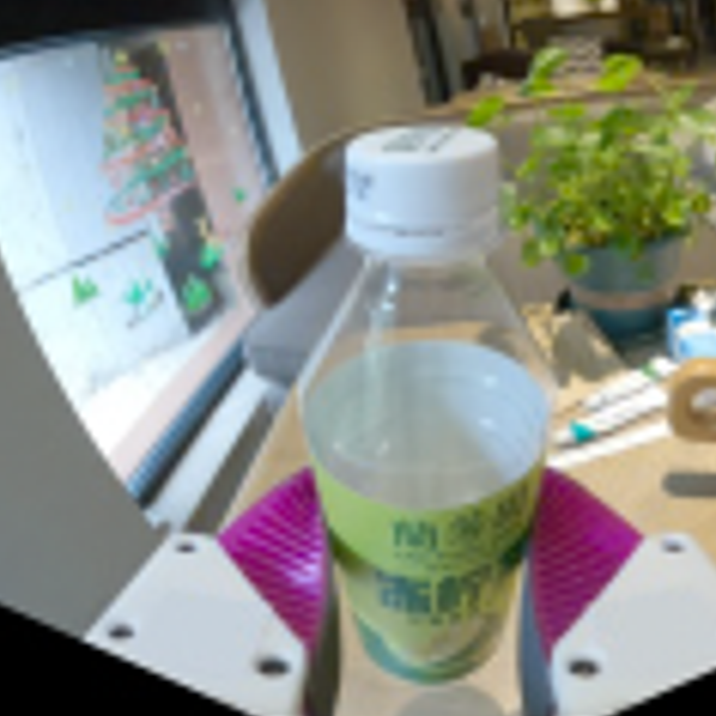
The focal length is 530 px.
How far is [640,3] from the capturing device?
4.197 metres

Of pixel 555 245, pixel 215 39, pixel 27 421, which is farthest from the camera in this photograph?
pixel 215 39

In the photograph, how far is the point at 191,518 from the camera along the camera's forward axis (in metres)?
1.196

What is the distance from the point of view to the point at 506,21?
16.336 ft

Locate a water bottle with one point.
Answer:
(427,433)

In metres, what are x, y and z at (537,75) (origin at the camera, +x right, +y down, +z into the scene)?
(0.173, -0.275, 0.448)

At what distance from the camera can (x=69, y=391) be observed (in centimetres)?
98.5

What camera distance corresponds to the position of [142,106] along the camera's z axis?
46.19 inches

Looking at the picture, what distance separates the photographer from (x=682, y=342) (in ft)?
1.379

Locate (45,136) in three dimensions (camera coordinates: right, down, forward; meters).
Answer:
(-0.673, -0.413, 0.890)

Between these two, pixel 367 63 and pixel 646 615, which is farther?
pixel 367 63

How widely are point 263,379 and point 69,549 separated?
23.52 inches

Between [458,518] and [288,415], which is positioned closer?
[458,518]

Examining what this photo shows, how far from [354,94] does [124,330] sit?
1.635m

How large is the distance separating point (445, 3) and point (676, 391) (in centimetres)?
483.9

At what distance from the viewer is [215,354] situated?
148.8 centimetres

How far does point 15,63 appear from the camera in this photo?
30.39 inches

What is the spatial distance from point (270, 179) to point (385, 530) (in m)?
1.863
